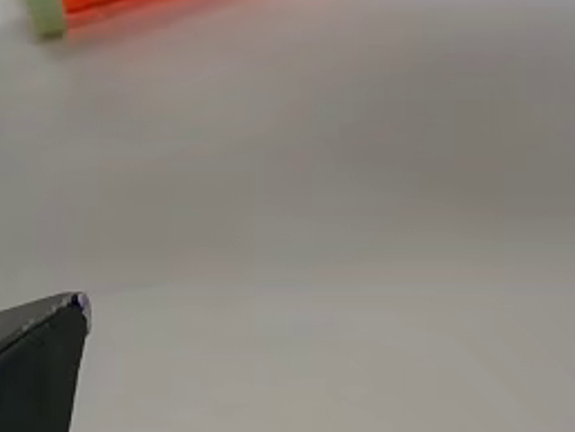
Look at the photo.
[request] From where this photo was taken, how far away is point column 217, row 85 in cm?
[reply] About 29.3 centimetres
[request] Which one is more in the foreground, point column 460, row 81 or point column 25, row 348?
[reply] Point column 25, row 348
[request] What's the distance from my viewpoint to point column 513, row 170 in cm?
[reply] About 25.2 centimetres
[request] Tell me if point column 504, row 136 is beyond 10 centimetres from the camera.
[reply] Yes
[request] For this image, determine the depth of point column 248, row 30. In cm, please.
[reply] About 31.3 centimetres
[request] For the log: distance between point column 504, row 136 and point column 25, row 348 in cm?
[reply] About 20.4 centimetres
[request] what depth is point column 482, row 159 at
In cm, please.
[reply] About 25.6 centimetres
